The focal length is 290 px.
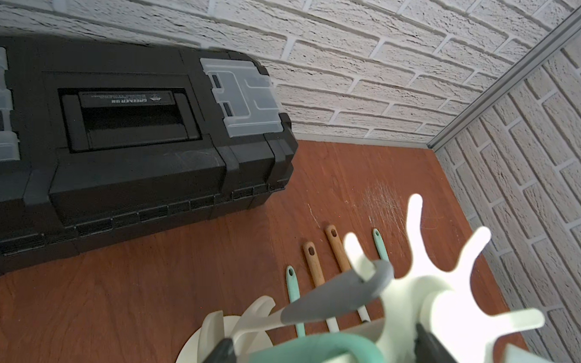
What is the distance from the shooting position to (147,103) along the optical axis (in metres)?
0.37

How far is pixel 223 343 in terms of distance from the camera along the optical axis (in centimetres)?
8.8

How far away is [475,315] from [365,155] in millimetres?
629

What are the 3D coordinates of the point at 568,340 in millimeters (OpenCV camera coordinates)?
(632, 338, 575)

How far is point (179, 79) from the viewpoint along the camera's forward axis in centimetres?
40.0

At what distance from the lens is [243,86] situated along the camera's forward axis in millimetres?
430

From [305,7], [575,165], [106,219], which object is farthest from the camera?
[575,165]

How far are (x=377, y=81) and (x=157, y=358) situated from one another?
0.60 metres

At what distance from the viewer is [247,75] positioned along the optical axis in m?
0.44

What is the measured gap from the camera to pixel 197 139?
0.37 meters

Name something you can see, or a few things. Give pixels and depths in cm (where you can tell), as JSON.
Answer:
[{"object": "toolbox", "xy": [136, 173], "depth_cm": 33.3}, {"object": "grey-handled utensil", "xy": [337, 293]}]

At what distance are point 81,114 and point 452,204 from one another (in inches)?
31.94

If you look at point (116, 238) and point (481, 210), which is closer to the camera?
point (116, 238)

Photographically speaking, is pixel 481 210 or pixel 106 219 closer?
pixel 106 219

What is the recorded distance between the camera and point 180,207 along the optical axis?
401mm

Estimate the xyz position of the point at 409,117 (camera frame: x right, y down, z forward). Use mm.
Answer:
(329, -164, 755)

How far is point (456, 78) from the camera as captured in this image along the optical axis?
660 millimetres

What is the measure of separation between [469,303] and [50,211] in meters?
0.36
